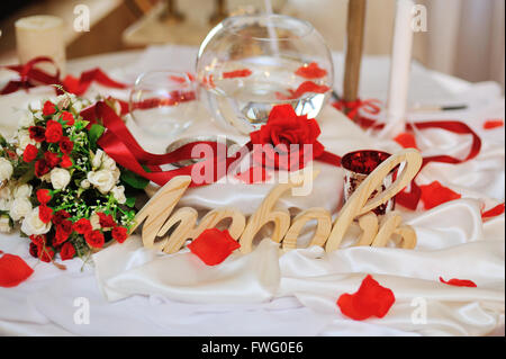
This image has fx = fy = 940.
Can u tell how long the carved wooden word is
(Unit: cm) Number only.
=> 32
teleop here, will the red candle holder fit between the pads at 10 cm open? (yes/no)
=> Yes
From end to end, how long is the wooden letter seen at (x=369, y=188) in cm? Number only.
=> 16
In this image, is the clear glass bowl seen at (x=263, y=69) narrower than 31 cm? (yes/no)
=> Yes
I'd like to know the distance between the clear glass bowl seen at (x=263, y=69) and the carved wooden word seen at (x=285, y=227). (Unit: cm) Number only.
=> 29
